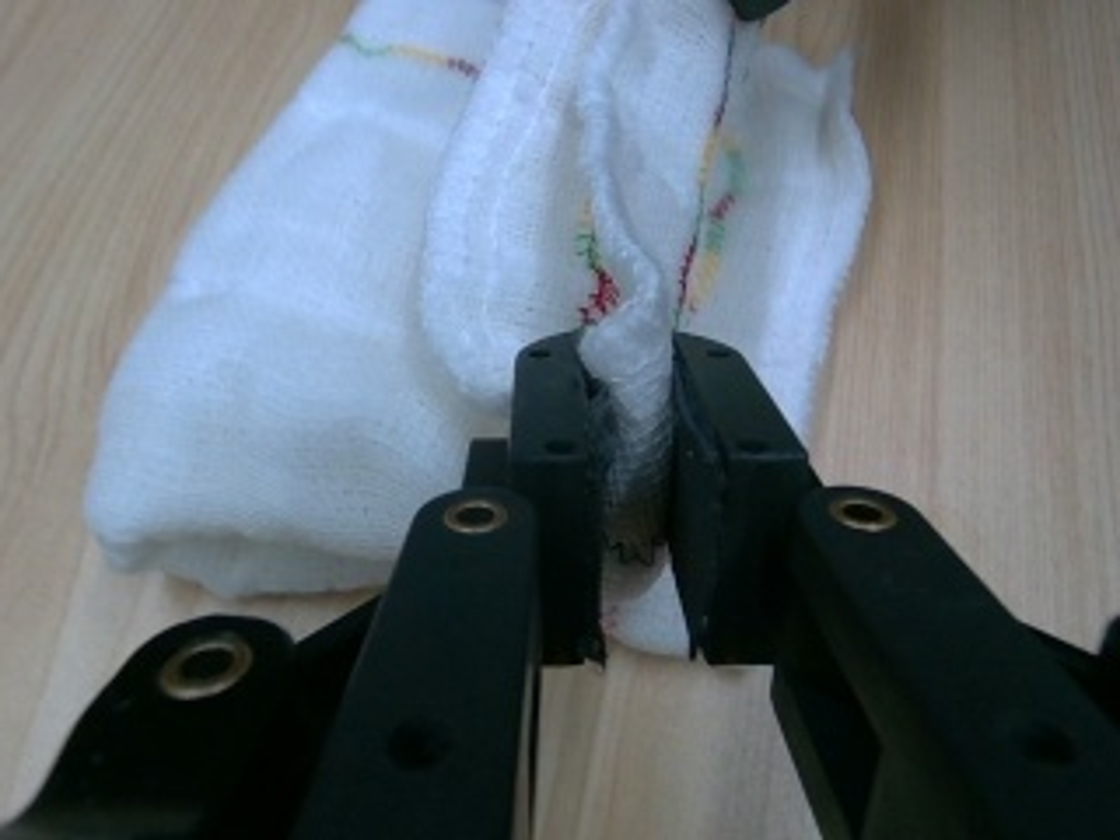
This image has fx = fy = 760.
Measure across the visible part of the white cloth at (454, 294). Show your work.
True size ≈ 12.6 cm
Opposite edges: (179, 258), (824, 344)
Size in the image = sqrt((824 - 179)^2 + (344 - 258)^2) = 651 px
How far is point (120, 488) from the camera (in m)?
0.121
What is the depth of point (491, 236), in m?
0.106
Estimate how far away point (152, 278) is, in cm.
17.6
